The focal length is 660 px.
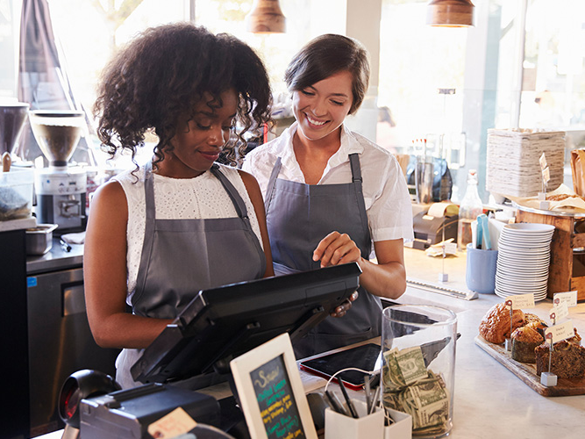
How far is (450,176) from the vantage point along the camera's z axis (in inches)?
145

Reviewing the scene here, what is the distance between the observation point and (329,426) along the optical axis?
121 centimetres

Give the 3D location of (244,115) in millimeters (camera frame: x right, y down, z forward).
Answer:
(-131, -282, 1791)

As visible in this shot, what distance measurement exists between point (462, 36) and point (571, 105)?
109 centimetres

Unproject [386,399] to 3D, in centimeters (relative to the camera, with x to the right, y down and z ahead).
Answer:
(19, 37, 136)

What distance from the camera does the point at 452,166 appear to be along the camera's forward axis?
13.7 ft

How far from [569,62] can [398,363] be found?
494 centimetres

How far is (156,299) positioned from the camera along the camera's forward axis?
1617mm

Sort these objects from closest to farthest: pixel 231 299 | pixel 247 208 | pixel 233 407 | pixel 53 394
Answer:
pixel 231 299 < pixel 233 407 < pixel 247 208 < pixel 53 394

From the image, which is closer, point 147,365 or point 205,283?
point 147,365

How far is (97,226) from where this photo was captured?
5.05ft

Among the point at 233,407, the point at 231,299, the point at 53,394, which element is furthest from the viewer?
the point at 53,394

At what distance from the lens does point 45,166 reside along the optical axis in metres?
4.04

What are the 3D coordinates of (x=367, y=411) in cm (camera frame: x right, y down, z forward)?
(14, 35, 122)

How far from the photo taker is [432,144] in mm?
3720

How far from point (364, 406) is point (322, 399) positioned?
0.10m

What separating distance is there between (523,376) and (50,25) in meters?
3.52

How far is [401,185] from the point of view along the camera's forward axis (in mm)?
2116

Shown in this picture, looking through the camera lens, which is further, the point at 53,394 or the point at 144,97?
the point at 53,394

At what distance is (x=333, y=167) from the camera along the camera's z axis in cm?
212

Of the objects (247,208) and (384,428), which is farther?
(247,208)

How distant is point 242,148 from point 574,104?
4411 mm

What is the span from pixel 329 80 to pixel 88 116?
276 centimetres
